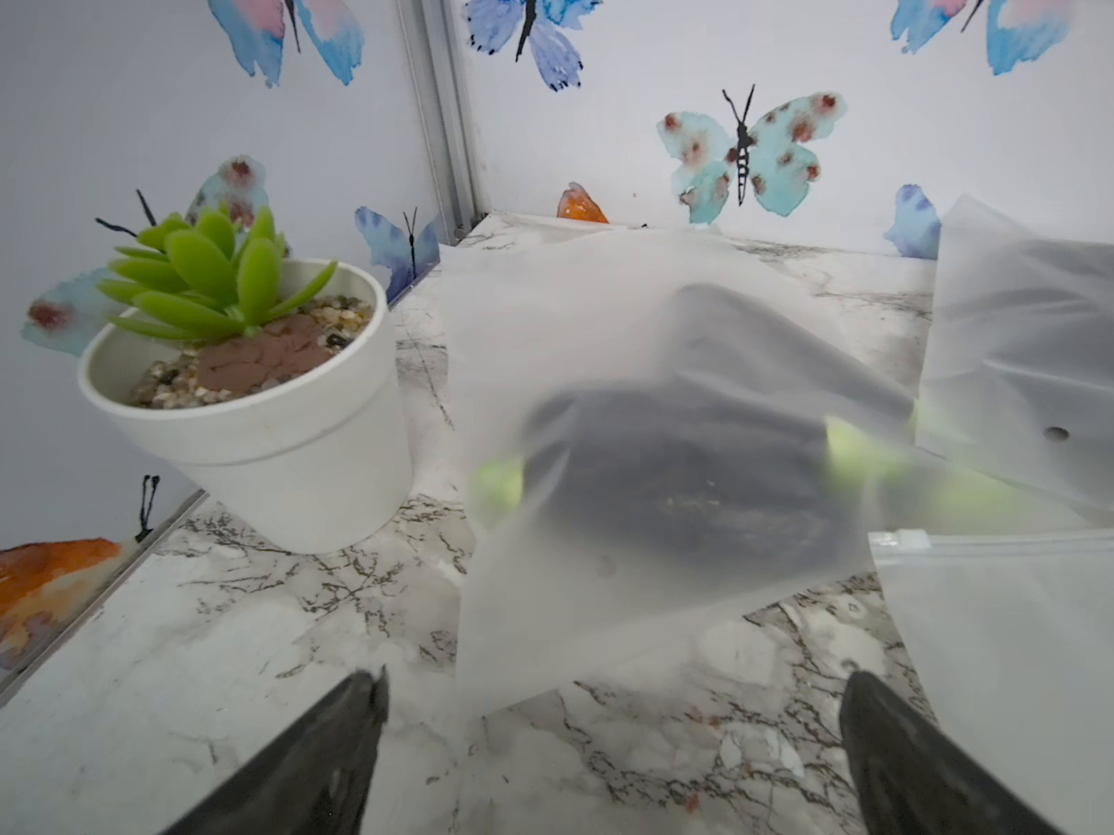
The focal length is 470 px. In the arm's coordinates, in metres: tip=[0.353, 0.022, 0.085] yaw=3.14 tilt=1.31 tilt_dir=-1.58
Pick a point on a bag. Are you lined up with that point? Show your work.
Bag: pixel (1094, 372)
Where the gripper would land if lowered straight down: (596, 793)
Error right in the picture ≈ 0.236 m
Error up in the picture ≈ 0.143 m
Picture right, in the arm's axes = (cos(yaw), sin(yaw)) = (cos(3.14), sin(3.14)) = (-1.000, 0.002)
Picture up, in the arm's axes = (-sin(yaw), cos(yaw)) = (-0.002, -1.000)
Move = error right × picture right + error up × picture up = 0.236 × (-1.000, 0.002) + 0.143 × (-0.002, -1.000) = (-0.236, -0.143) m
New position = tip + move = (0.353, 0.022) + (-0.236, -0.143) = (0.117, -0.121) m
Length of the move = √((-0.236)² + (-0.143)²) = 0.276 m
Lined up (within 0.02 m)? 0.276 ≥ 0.02, so no
